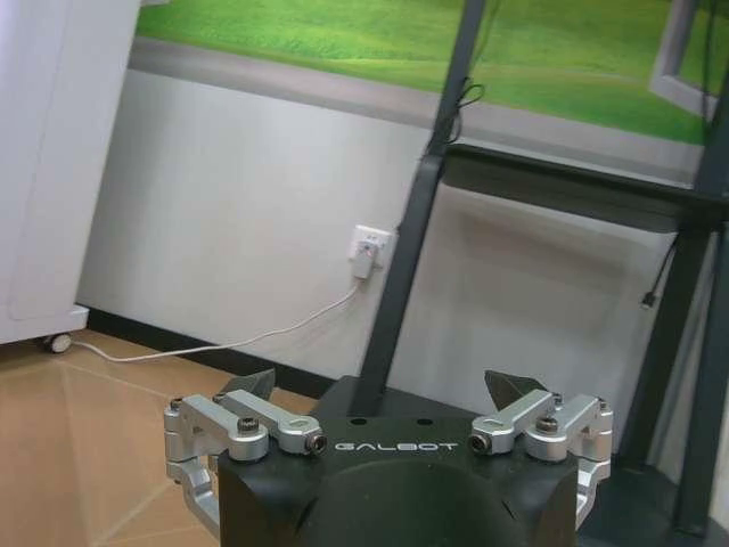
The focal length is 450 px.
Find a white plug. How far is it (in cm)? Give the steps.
Pixel: (366, 253)
Opposite edges: (360, 278), (368, 240)
Span in the image = sqrt((368 - 360)^2 + (278 - 240)^2) = 39 px
Physical span ≈ 9.0 cm
Depth = focal length * physical span / span in the image = 450 * 9.0 / 39 = 103.8 cm
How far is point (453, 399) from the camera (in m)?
1.045
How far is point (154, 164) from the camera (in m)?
1.137
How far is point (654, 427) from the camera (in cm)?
84.4
